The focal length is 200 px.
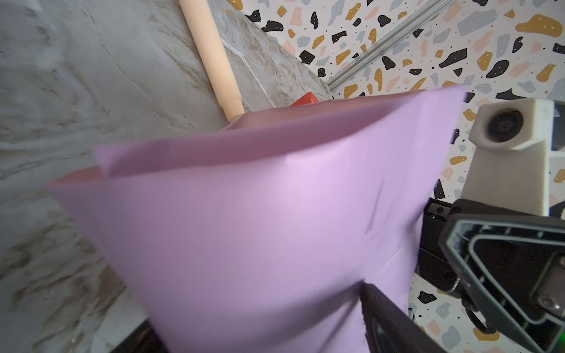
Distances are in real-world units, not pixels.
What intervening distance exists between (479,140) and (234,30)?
1.250 ft

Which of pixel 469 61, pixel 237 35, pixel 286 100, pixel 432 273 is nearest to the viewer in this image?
pixel 432 273

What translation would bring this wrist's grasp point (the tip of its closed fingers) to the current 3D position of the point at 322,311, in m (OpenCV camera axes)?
(0.018, -0.004, -0.015)

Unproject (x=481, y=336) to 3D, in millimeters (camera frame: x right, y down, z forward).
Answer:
(518, 357, 501)

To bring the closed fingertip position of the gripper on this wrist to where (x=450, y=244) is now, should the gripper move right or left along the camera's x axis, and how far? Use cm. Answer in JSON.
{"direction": "right", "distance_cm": 8.2}

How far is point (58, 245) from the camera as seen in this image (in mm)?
122

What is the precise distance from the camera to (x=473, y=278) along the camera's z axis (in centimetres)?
9.6

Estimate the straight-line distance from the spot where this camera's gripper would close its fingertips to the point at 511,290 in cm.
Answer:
12.8

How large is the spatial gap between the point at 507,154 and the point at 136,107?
30.4 centimetres

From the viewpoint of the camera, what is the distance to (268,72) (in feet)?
1.294

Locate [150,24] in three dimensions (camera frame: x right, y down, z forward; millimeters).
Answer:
(-145, -172, 223)

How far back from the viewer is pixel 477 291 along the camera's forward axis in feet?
0.322

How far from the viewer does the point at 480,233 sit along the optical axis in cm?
9.6

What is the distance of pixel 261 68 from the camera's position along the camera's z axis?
1.235 feet

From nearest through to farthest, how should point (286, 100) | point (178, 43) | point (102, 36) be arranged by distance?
1. point (102, 36)
2. point (178, 43)
3. point (286, 100)

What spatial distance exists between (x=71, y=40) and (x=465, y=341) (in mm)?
902

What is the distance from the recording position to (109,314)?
0.423ft

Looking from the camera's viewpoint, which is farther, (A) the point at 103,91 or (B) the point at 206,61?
(B) the point at 206,61

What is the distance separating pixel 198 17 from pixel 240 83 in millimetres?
90

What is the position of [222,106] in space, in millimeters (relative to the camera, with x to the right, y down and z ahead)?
(-72, -96, 252)

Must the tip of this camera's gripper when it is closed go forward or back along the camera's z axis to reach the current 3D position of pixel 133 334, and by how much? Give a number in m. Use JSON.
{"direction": "back", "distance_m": 0.028}

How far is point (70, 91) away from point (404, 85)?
74.1cm

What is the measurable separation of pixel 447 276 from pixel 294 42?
1.916ft

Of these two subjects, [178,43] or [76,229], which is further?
[178,43]

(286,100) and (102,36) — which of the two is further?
(286,100)

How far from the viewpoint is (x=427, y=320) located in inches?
22.40

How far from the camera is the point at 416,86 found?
58.5cm
